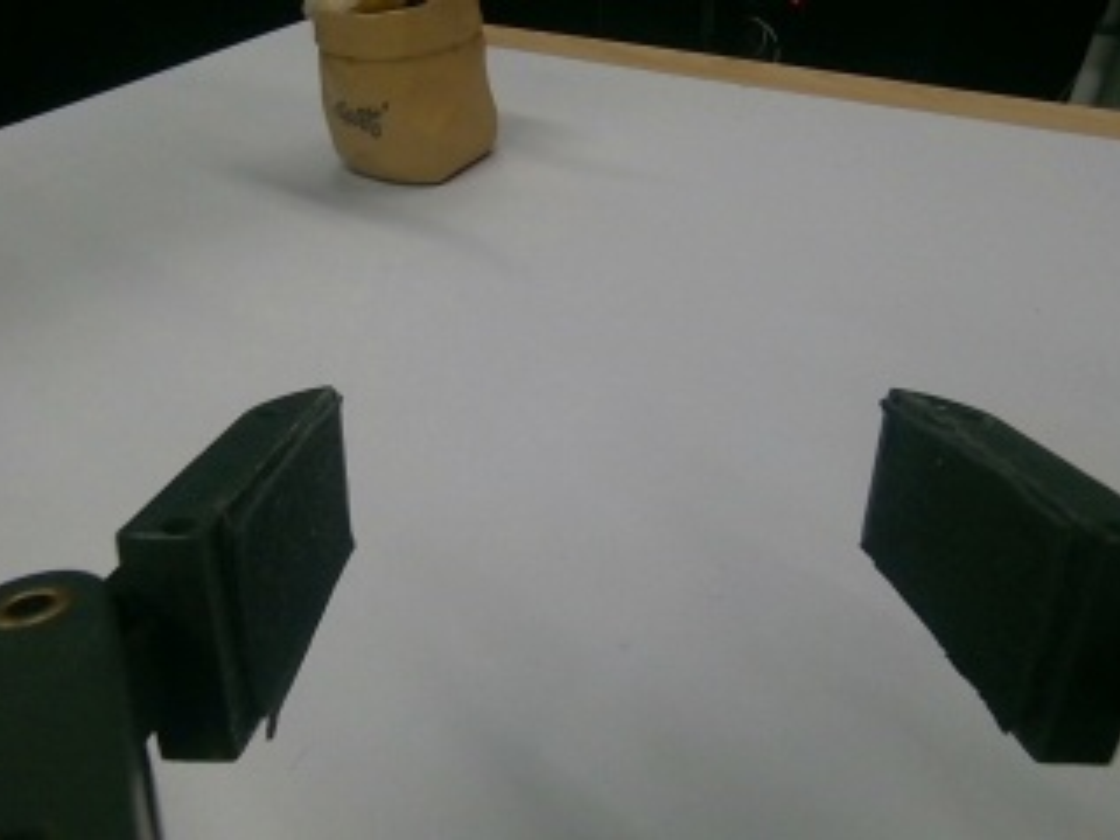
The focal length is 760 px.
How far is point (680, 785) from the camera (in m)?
0.143
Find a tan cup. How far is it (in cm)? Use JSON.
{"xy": [404, 57], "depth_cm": 32.2}
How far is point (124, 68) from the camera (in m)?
0.639
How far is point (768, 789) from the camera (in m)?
0.141
